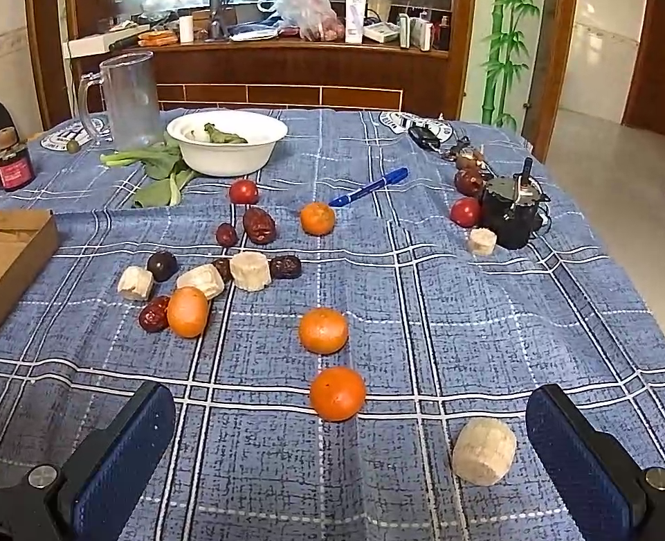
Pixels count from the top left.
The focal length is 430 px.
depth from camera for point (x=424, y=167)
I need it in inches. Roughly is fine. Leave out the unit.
21
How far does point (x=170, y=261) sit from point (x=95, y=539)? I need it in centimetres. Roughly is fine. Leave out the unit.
31
